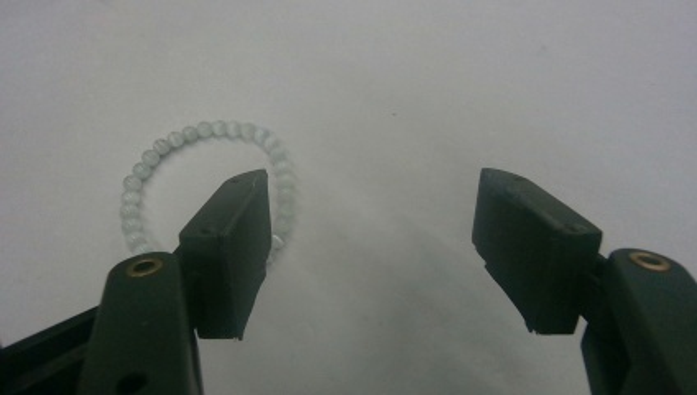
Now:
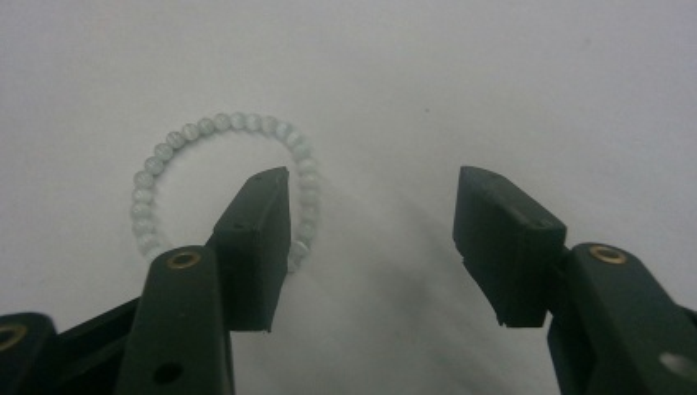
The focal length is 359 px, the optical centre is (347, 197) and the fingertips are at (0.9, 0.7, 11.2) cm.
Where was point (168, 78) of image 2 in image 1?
[155, 90]
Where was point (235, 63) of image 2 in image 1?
[218, 76]
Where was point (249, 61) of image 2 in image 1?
[230, 74]
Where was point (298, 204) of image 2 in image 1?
[275, 203]
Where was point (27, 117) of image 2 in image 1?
[24, 129]
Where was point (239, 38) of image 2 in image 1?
[221, 53]
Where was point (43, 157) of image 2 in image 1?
[39, 165]
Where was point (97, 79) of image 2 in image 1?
[90, 93]
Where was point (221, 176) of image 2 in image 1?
[204, 179]
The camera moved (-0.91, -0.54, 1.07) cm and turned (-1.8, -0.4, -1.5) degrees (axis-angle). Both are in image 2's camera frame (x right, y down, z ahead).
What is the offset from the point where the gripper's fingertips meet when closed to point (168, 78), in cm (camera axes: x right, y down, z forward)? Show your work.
Same point in image 1: (155, 90)
Lens distortion: small
Without the rotation = (155, 90) rotated by (1.8, 0.4, 1.5) degrees = (159, 73)
Parallax in x = 159 - 168 = -9 px, too small to triangulate
Estimated depth ≈ 13.7 cm
Right of the camera = (x - centre x) × depth / focal length = (168 - 347) × 13.7 / 359 = -6.8 cm
Down from the camera = (y - centre y) × depth / focal length = (78 - 197) × 13.7 / 359 = -4.5 cm
Offset = (right, down, depth) - fingertips = (-6.8, -4.5, 13.7) - (0.9, 0.7, 11.2) = (-7.7, -5.2, 2.5) cm
Between the fingers? no
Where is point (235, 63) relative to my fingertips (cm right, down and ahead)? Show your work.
Same point in image 1: (218, 76)
Lens distortion: small, but the parallax is too slight for a reliable depth
Estimated depth ≈ 14.2 cm
Right of the camera = (x - centre x) × depth / focal length = (235 - 347) × 14.2 / 359 = -4.4 cm
Down from the camera = (y - centre y) × depth / focal length = (63 - 197) × 14.2 / 359 = -5.3 cm
Offset = (right, down, depth) - fingertips = (-4.4, -5.3, 14.2) - (0.9, 0.7, 11.2) = (-5.3, -6.0, 3.0) cm
Between the fingers? no
